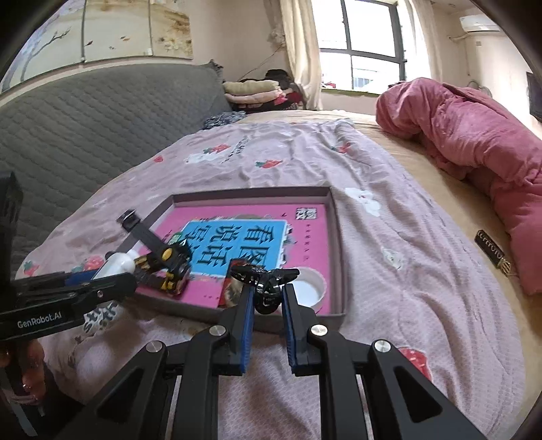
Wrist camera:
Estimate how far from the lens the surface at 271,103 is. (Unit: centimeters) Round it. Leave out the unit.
159
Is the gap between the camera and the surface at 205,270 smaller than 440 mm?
yes
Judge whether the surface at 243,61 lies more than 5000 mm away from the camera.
no
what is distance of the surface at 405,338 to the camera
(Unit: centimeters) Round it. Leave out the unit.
14
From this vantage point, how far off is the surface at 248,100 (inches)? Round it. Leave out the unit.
62
